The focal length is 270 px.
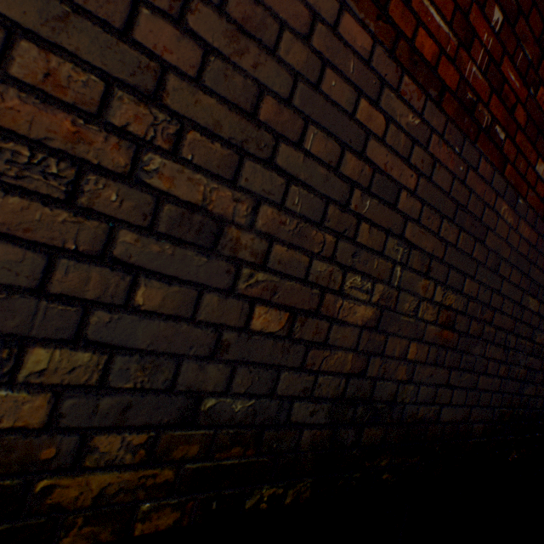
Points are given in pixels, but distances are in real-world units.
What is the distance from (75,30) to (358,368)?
1.20 metres

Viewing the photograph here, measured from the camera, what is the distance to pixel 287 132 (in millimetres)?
777

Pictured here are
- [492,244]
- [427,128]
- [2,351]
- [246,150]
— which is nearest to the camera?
[2,351]

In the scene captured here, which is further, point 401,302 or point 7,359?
point 401,302

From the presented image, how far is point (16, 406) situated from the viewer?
54 cm

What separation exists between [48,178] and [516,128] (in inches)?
78.2

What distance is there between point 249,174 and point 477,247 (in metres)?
1.27

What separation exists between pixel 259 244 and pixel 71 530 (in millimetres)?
795

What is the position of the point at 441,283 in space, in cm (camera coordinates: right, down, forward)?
(78, 5, 124)

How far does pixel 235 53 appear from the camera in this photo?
0.68 m

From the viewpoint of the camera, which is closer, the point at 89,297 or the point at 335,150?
the point at 89,297

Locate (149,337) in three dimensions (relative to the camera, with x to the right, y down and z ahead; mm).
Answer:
(-294, 158, 651)

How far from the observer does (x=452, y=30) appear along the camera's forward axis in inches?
41.9

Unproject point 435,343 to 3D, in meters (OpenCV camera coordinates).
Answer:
(0.76, 0.34, 1.27)

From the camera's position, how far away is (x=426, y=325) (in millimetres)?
1217

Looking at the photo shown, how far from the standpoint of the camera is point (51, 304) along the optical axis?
55 cm

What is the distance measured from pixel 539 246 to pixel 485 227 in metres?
0.72

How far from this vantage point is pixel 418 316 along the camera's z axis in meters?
1.18

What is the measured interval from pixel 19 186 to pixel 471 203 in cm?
163

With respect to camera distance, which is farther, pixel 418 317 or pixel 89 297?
pixel 418 317

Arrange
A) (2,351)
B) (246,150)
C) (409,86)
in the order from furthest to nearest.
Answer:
(409,86)
(246,150)
(2,351)

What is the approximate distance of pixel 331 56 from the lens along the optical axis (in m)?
0.82

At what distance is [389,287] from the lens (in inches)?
42.0
